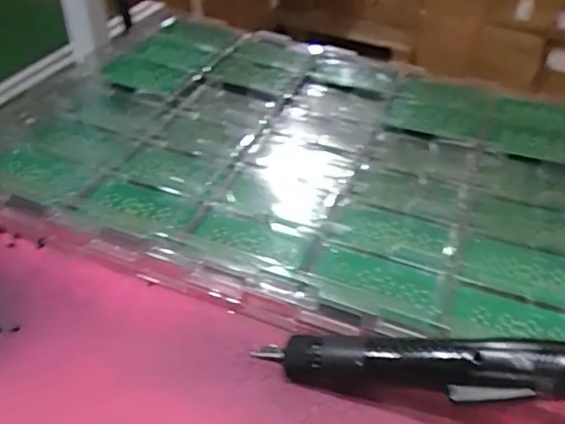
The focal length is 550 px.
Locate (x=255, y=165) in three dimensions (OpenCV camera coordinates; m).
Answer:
(-0.029, -0.050, 0.587)

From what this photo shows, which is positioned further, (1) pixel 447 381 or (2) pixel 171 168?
(2) pixel 171 168

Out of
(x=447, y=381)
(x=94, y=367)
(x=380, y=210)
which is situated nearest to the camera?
(x=447, y=381)

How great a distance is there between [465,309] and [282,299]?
149 mm

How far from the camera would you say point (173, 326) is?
441mm

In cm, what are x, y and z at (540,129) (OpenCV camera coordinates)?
(30.5, -9.8, 65.3)

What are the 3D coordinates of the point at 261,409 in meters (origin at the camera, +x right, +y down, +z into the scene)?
(-0.015, 0.144, 0.396)

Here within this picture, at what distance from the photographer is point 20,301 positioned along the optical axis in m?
0.463

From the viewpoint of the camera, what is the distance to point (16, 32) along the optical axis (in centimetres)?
117.2

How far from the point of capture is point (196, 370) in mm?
412

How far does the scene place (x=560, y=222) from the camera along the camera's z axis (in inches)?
21.10

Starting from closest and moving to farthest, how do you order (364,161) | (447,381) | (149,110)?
(447,381), (364,161), (149,110)

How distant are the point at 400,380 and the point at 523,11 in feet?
6.685

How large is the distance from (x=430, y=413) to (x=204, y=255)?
0.217 m

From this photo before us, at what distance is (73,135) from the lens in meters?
0.623

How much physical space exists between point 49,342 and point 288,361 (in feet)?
0.630

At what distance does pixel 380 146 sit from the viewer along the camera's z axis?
618mm

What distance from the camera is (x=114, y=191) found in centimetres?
54.3

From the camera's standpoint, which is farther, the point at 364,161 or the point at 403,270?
the point at 364,161

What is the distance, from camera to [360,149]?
605 millimetres

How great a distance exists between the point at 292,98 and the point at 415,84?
0.545ft

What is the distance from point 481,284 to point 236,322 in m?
0.210

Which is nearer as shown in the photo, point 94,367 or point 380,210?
point 94,367
